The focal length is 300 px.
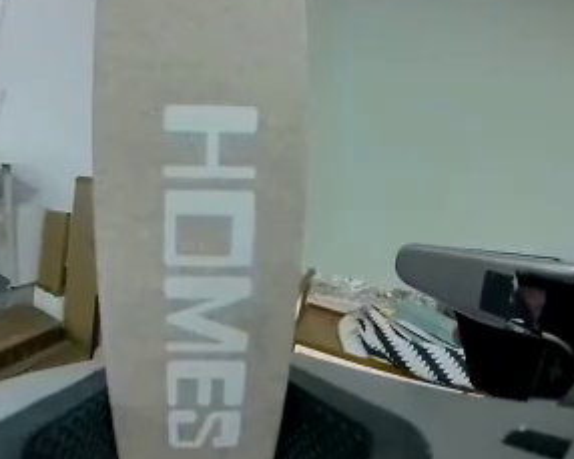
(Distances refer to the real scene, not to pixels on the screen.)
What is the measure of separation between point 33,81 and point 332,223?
1995 millimetres

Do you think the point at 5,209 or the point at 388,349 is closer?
the point at 388,349

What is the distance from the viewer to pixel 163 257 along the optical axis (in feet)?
0.186

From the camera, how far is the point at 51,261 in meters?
1.365

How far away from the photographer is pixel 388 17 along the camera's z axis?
1.226m

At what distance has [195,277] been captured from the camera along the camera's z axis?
2.33 inches

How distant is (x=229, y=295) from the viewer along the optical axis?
62mm

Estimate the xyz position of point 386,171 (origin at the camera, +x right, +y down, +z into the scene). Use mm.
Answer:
(426, -240, 1310)

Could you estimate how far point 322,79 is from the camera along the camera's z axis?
4.284ft

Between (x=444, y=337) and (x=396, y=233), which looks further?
(x=396, y=233)

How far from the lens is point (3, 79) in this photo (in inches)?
54.85

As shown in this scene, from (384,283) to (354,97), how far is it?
0.810 meters

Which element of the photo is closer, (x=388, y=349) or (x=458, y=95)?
(x=388, y=349)

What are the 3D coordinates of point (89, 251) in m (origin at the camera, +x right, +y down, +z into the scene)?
(-0.985, 0.127, 1.312)

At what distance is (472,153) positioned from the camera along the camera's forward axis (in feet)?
4.095

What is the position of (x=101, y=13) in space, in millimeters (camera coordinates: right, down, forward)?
(-33, -43, 43)

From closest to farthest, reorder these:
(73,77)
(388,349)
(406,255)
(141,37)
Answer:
(141,37)
(406,255)
(388,349)
(73,77)

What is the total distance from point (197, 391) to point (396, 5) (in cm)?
164.1

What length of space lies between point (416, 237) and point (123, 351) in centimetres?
138.7

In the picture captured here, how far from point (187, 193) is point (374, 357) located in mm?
938

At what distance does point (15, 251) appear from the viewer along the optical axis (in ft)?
4.045

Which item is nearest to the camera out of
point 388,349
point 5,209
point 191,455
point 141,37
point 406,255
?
point 141,37

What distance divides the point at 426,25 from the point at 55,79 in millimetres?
1994
